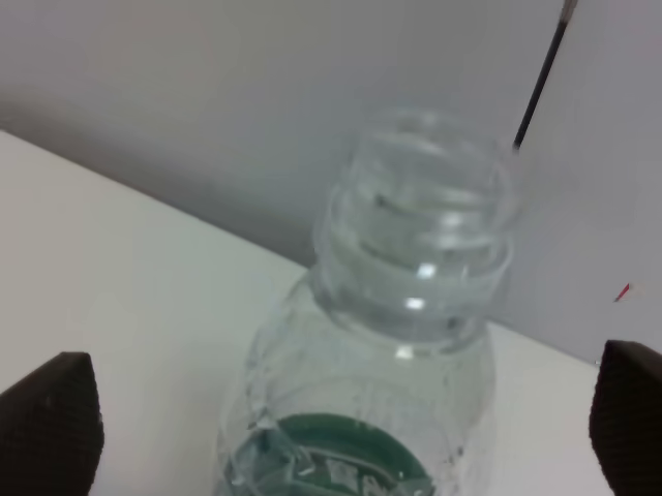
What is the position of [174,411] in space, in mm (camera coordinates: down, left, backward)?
(67, 65, -259)

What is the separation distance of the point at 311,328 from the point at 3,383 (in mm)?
139

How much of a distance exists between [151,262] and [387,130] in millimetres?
144

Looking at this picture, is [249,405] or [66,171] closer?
[249,405]

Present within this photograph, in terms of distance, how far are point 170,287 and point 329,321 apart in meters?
0.08

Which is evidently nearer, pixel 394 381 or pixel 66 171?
pixel 394 381

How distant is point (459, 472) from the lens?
0.27 metres

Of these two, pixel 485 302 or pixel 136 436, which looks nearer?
pixel 136 436

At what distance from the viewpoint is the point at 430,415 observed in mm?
290

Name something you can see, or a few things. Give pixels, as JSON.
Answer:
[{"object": "bottle", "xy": [405, 299]}]

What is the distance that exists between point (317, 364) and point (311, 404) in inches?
1.09

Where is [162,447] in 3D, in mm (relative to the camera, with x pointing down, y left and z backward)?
(77, 65, -244)

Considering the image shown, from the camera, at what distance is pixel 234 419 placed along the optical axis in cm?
26.2

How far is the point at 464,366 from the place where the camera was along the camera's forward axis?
32.5 cm

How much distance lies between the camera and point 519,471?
27.2cm

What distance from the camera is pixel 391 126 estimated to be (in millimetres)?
335

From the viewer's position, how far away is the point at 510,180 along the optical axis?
1.067ft

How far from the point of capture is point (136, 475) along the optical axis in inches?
9.10
